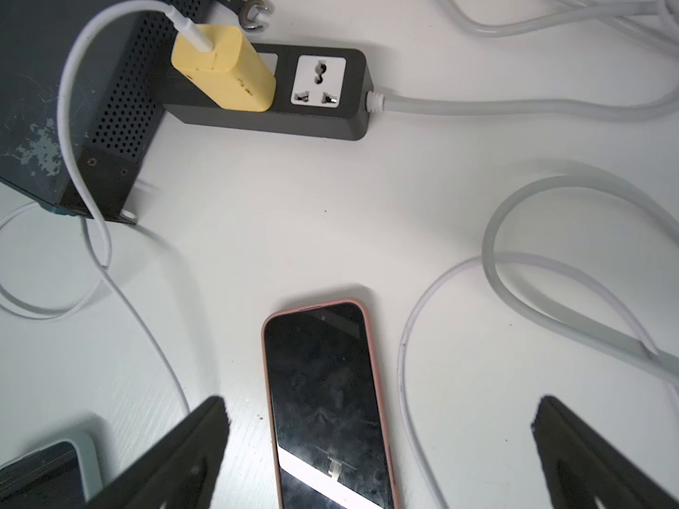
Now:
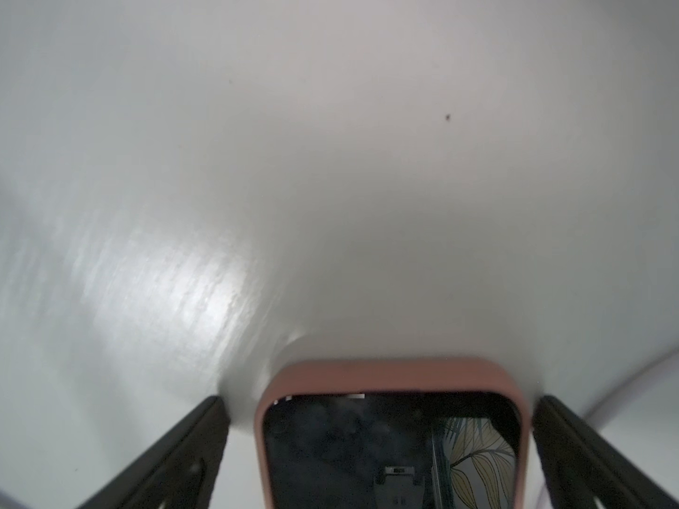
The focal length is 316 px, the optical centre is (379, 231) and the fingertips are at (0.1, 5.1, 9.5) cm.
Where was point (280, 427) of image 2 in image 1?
[271, 332]
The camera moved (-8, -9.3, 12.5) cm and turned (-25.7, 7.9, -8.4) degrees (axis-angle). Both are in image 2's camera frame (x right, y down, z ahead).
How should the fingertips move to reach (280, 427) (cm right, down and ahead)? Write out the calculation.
In image 1: (271, 332)
Lens distortion: small
With the camera's turn undone = (271, 332) rotated by (25.7, -7.9, 8.4) degrees = (219, 168)
Disparity in y = 168 - 427 = -259 px
Pixels from centre = 168 - 231 = -63 px
Depth = (focal length * move down - pixels from centre * move ahead) / disparity = (316 * (-9.3) - (-63) * 12.5) / (-259) = (-2938.8 - (-787.5)) / (-259) = -2151.3 / (-259) = 8.3 cm
Right of the camera ~ -2.6 cm
Down from the camera ~ 4.8 cm
From the fingertips = (right, down, depth) - fingertips = (-2.6, 4.8, 8.3) - (0.1, 5.1, 9.5) = (-2.7, -0.3, -1.2) cm
If I closed now, would that point be between the fingertips? maybe
